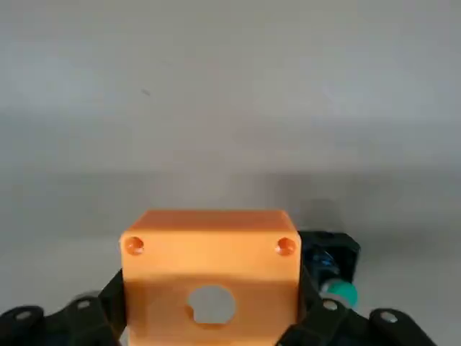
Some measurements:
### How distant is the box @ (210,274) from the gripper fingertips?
40 millimetres

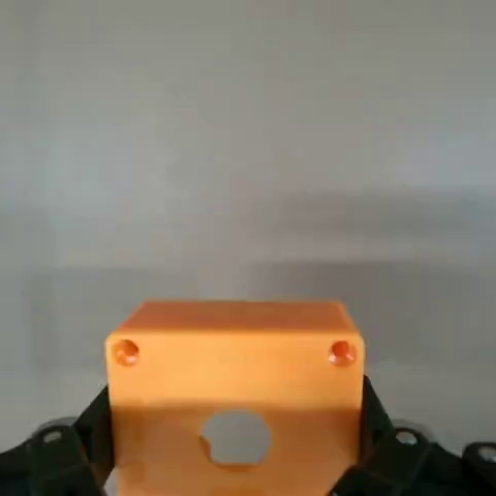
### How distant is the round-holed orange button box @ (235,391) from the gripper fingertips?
40 millimetres

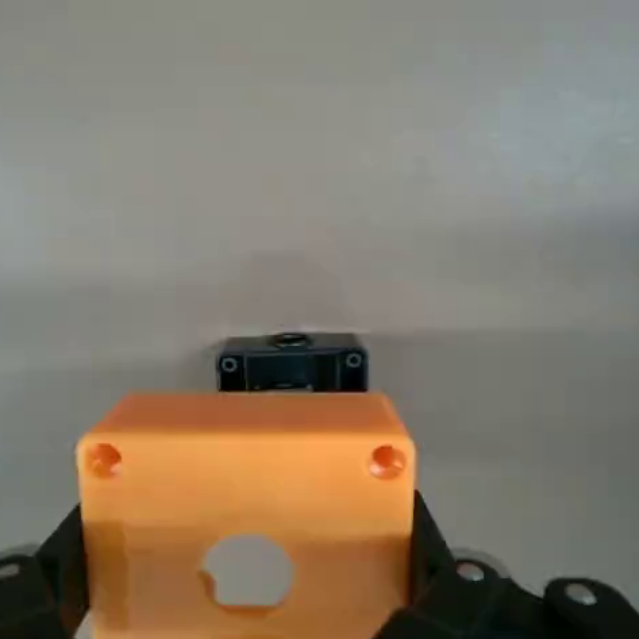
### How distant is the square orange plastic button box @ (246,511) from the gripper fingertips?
40 millimetres

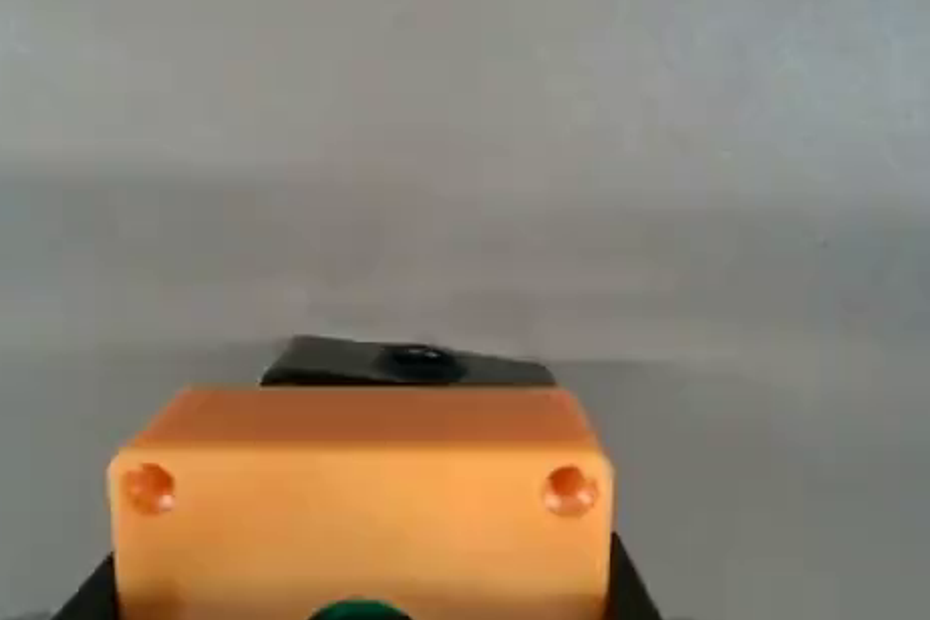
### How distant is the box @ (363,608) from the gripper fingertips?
37 millimetres

